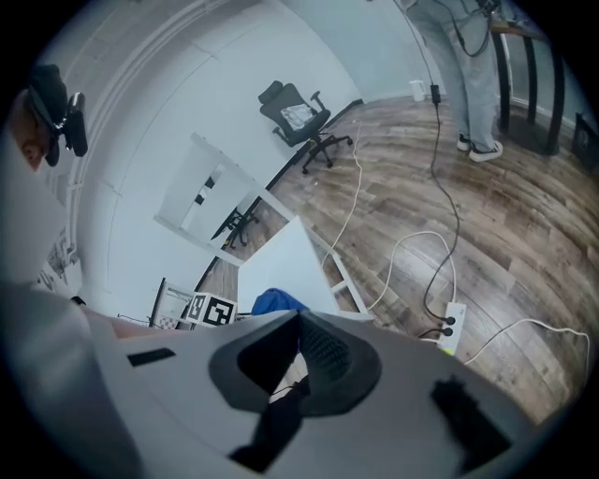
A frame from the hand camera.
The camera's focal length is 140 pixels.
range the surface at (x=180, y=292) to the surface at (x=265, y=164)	203.5 cm.
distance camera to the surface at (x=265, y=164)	203.7 cm.
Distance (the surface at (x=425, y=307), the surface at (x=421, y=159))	93.2 cm.
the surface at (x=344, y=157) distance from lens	130.0 cm.
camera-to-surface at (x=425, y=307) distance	43.5 cm.
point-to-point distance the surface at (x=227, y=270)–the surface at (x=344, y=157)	203.5 cm.
